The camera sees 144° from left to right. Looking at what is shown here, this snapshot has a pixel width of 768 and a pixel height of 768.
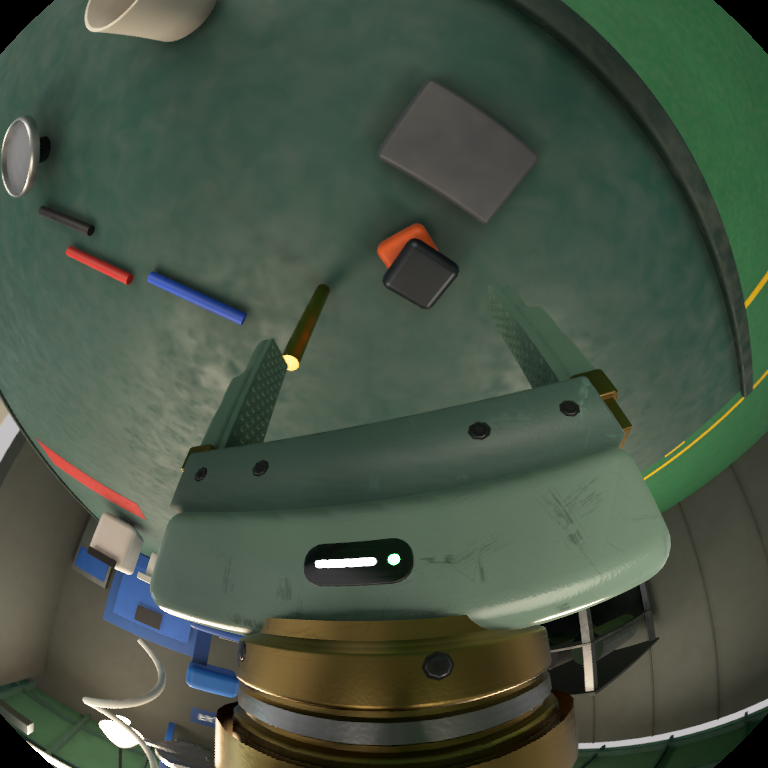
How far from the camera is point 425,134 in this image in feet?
0.63

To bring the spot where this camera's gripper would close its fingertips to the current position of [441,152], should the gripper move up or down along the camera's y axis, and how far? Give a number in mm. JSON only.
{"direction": "up", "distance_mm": 166}

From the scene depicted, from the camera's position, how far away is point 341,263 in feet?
0.99

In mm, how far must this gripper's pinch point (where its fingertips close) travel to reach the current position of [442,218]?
185

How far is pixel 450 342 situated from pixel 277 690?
14.44 inches

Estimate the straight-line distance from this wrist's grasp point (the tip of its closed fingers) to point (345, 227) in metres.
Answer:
0.18

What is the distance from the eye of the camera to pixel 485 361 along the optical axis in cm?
38.3

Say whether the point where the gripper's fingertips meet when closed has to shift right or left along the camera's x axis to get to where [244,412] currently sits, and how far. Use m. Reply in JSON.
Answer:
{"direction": "left", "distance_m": 0.054}

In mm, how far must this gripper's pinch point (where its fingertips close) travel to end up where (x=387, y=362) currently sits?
243

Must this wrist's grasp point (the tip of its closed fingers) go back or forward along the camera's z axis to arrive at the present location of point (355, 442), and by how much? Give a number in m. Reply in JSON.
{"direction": "back", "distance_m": 0.084}

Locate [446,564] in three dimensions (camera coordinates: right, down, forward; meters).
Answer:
(0.010, 0.028, 0.041)

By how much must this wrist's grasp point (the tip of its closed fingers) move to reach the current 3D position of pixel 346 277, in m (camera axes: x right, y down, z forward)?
(-0.039, -0.086, 0.164)

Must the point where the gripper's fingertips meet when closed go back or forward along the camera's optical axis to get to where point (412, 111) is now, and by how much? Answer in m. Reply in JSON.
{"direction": "forward", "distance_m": 0.028}

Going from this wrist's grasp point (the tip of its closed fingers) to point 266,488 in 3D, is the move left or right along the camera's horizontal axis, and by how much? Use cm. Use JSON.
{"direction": "left", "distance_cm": 2.5}

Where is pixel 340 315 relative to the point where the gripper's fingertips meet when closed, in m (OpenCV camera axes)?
(-0.049, -0.051, 0.198)

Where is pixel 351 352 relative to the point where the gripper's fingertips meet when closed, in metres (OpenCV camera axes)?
(-0.040, -0.011, 0.234)

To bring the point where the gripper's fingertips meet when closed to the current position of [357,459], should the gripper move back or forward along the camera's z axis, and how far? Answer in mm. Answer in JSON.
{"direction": "back", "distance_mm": 88}

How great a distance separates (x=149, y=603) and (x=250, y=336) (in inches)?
198.77

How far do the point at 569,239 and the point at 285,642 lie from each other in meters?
0.37

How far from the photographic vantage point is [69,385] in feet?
1.55
